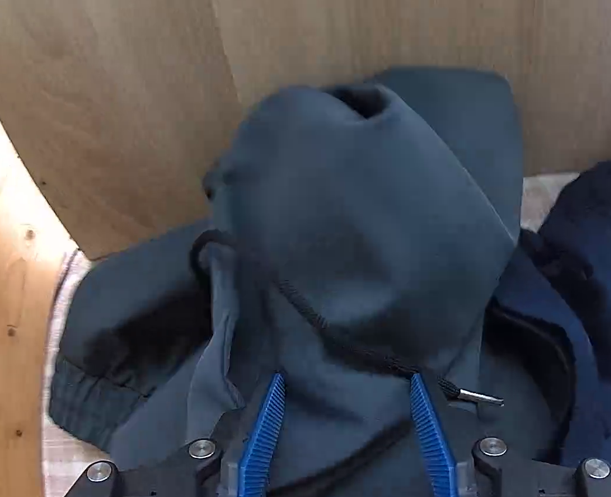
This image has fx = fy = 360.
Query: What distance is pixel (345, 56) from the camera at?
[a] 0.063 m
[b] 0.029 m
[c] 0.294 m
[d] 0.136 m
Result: d
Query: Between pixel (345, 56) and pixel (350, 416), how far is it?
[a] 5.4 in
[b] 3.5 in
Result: a
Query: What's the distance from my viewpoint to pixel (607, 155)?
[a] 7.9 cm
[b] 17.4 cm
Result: b
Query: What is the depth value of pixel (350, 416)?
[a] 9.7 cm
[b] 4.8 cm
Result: a
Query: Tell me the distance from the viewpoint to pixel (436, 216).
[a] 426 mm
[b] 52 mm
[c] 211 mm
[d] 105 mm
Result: d
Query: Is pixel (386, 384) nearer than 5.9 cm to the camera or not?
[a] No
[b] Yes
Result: a
